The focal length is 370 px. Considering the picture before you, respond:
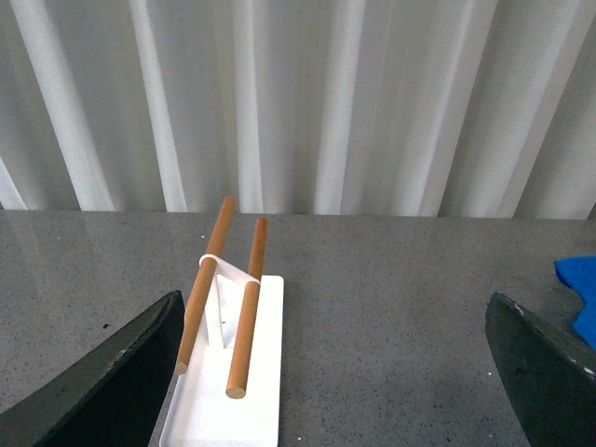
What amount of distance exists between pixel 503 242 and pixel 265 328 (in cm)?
46.4

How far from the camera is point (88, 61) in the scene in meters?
0.559

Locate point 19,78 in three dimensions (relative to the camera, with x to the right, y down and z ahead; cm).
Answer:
(-44.1, -23.8, 58.3)

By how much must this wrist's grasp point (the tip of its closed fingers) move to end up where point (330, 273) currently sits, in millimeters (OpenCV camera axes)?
(40, 45, 455)

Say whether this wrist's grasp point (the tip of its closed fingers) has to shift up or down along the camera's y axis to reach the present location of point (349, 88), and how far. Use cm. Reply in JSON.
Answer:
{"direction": "up", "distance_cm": 23.7}

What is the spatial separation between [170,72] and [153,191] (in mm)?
237

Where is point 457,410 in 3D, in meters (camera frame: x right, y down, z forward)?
(0.163, 0.184, 0.375)

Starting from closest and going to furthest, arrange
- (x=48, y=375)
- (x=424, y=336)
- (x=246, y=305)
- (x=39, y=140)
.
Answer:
(x=246, y=305), (x=48, y=375), (x=424, y=336), (x=39, y=140)

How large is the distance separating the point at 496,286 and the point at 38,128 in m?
0.786

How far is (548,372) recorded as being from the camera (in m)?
0.078

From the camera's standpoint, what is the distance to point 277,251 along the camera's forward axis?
0.599 m

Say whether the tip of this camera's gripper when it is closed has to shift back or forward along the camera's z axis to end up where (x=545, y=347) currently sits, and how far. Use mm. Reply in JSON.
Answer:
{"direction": "back", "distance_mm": 23}

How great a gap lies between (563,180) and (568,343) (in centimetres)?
77.2

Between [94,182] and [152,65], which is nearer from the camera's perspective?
[152,65]

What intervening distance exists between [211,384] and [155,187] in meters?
0.430

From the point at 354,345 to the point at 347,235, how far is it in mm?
250

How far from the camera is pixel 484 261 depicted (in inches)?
23.75

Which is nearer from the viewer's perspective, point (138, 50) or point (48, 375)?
point (48, 375)

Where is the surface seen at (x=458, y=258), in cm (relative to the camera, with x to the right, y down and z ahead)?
(26.4, 4.8, 60.8)

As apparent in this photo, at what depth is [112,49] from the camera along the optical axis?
563 millimetres

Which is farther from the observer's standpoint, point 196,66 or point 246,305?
point 196,66

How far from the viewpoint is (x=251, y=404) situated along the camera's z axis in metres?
0.366

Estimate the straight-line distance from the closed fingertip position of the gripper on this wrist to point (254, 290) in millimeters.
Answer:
258

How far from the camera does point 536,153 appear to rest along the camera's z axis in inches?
25.76

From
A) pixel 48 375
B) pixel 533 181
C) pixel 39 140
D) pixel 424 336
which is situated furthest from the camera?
pixel 533 181

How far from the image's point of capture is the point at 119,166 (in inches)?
26.07

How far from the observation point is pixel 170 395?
372 mm
